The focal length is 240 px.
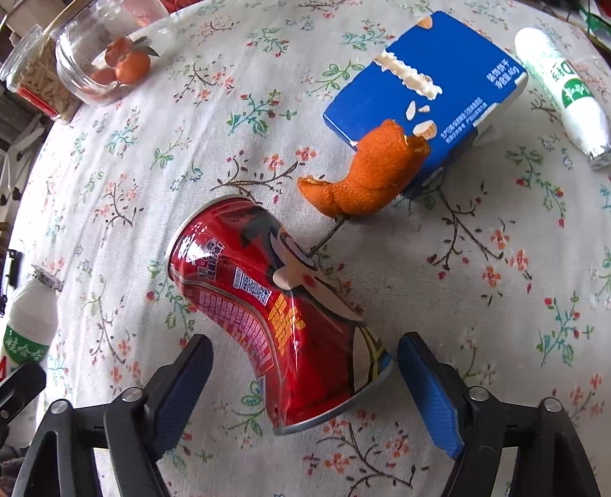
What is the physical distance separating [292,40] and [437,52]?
4.92 inches

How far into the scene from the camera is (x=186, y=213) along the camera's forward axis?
119 mm

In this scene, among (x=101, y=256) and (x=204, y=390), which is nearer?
(x=204, y=390)

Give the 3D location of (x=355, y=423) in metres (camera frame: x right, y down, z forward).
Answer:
(0.020, 0.065, 0.083)

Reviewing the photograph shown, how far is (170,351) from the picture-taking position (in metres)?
0.105

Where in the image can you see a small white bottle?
[561, 92]

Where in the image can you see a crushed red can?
(275,310)

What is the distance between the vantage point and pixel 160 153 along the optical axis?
0.135 m

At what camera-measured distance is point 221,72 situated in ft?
0.475

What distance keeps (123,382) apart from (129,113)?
0.211 metres

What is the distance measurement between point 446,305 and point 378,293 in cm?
2.8

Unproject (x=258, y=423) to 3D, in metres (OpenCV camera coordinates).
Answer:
(-0.019, 0.071, 0.091)

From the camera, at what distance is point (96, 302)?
122 mm

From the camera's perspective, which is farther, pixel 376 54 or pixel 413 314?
pixel 376 54

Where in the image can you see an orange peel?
(367, 180)

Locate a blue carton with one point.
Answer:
[432,92]

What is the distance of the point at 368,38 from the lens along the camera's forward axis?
0.129 m

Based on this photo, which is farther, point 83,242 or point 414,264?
point 83,242

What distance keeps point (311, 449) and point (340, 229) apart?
9.2 centimetres

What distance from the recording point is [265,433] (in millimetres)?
89

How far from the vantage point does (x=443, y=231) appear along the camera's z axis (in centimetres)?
9.3
